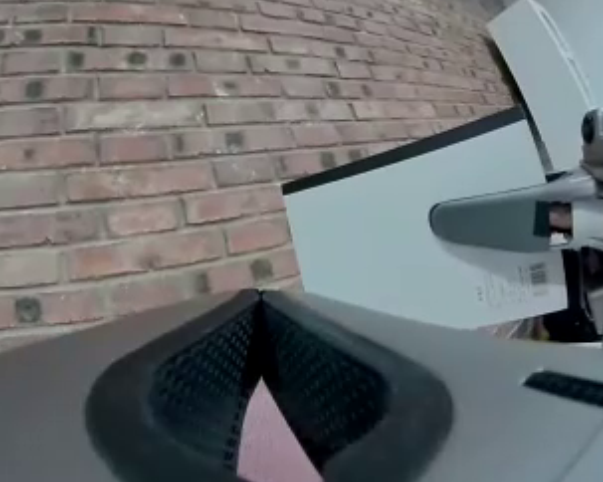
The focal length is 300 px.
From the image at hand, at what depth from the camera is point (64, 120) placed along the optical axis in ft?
1.227

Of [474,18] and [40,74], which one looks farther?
[474,18]

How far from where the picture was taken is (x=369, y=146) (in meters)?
0.691

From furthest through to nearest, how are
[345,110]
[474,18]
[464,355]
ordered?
[474,18]
[345,110]
[464,355]

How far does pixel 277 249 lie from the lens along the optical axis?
1.804 ft

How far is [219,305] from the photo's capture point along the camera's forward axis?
102mm

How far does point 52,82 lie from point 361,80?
0.712 meters

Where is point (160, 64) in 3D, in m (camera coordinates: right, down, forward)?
(-0.268, -0.319, 0.456)

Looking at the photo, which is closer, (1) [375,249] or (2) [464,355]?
(2) [464,355]

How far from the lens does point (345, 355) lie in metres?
0.075

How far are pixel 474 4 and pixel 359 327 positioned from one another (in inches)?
85.68

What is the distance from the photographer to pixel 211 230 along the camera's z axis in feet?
1.619

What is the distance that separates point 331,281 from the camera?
25.0 cm

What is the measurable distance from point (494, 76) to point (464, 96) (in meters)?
0.453

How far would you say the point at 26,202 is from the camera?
349 mm

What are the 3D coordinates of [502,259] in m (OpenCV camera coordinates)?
(0.125, 0.018, 0.179)

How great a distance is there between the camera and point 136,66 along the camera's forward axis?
1.420 feet

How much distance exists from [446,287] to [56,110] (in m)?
0.572

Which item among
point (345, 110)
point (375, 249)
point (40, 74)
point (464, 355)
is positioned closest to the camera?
point (464, 355)

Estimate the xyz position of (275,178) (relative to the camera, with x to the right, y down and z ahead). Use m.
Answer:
(-0.048, -0.116, 0.558)

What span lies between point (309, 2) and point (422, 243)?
803mm

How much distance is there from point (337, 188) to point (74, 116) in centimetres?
45.4

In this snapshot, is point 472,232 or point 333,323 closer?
point 333,323
